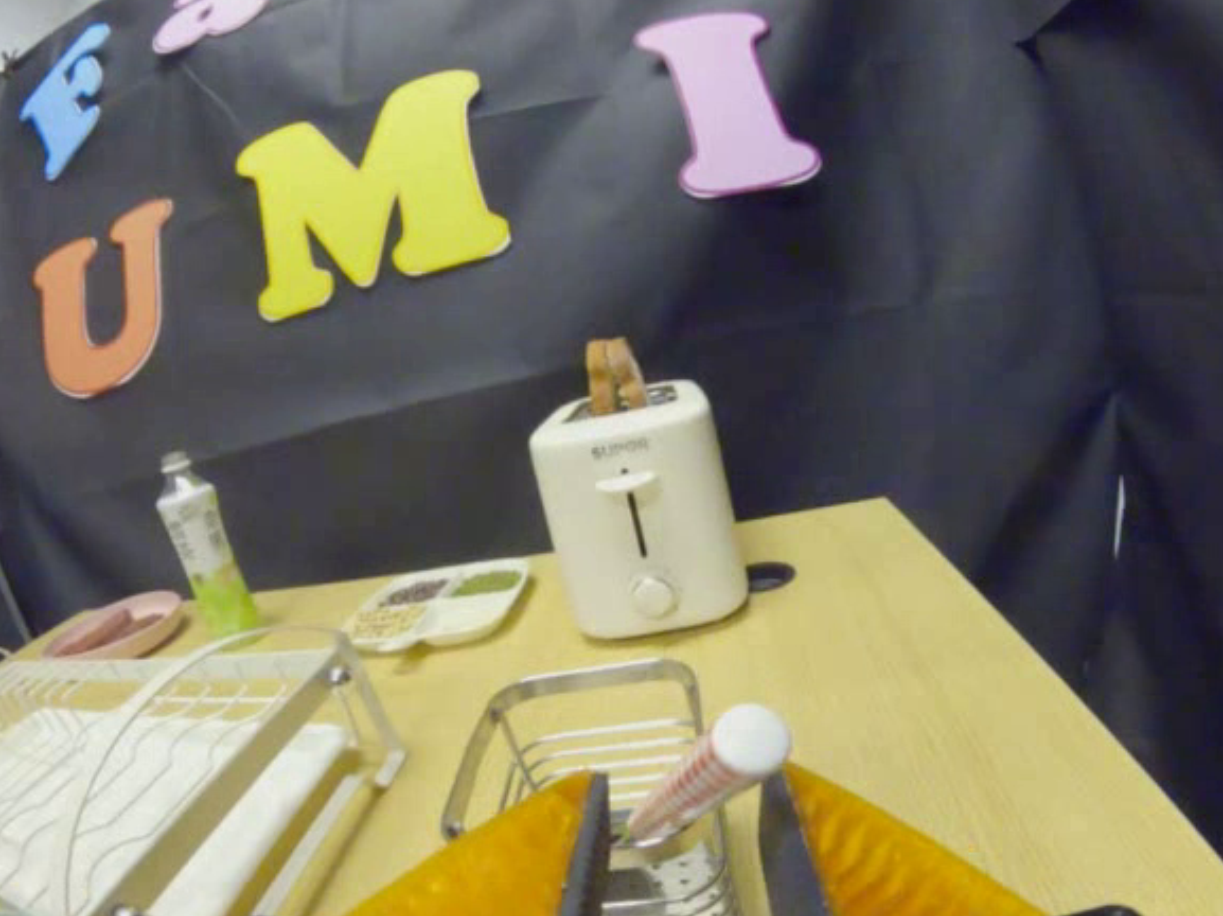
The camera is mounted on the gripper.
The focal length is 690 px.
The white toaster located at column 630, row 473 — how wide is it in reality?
11.7 cm
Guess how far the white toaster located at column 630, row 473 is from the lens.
Estimated at 41.9 cm.
